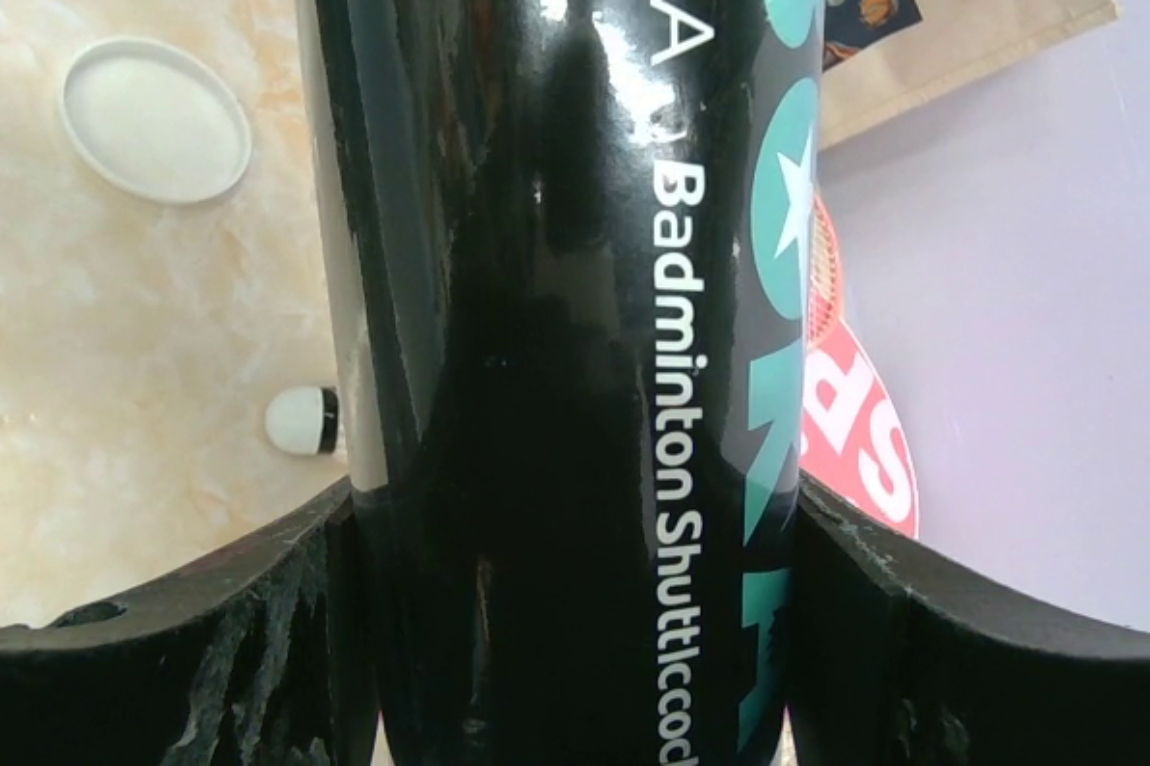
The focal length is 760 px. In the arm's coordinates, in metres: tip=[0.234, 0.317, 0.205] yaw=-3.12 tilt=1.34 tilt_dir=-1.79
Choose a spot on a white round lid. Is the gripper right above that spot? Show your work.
White round lid: at (157, 118)
Where the gripper would land: (219, 560)
Error right in the picture ~ -0.054 m
Error up in the picture ~ 0.163 m
Picture right, in the arm's axes = (cos(yaw), sin(yaw)) = (cos(-3.12), sin(-3.12)) = (-1.000, -0.022)
Picture up, in the arm's axes = (-sin(yaw), cos(yaw)) = (0.022, -1.000)
Move = error right * picture right + error up * picture up = -0.054 * (-1.000, -0.022) + 0.163 * (0.022, -1.000) = (0.058, -0.162) m
Target = tip + move = (0.234, 0.317) + (0.058, -0.162) = (0.292, 0.155) m
Distance to move = sqrt(0.058**2 + (-0.162)**2) = 0.172 m
Lined up (within 0.02 m)? 0.172 >= 0.02, so no
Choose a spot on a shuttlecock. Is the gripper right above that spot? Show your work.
Shuttlecock: at (298, 421)
Where the gripper would land: (219, 560)
Error right in the picture ~ 0.011 m
Error up in the picture ~ 0.051 m
Picture right, in the arm's axes = (cos(yaw), sin(yaw)) = (cos(-3.12), sin(-3.12)) = (-1.000, -0.022)
Picture up, in the arm's axes = (-sin(yaw), cos(yaw)) = (0.022, -1.000)
Move = error right * picture right + error up * picture up = 0.011 * (-1.000, -0.022) + 0.051 * (0.022, -1.000) = (-0.010, -0.051) m
Target = tip + move = (0.234, 0.317) + (-0.010, -0.051) = (0.224, 0.266) m
Distance to move = sqrt((-0.010)**2 + (-0.051)**2) = 0.052 m
Lined up (within 0.02 m)? 0.052 >= 0.02, so no
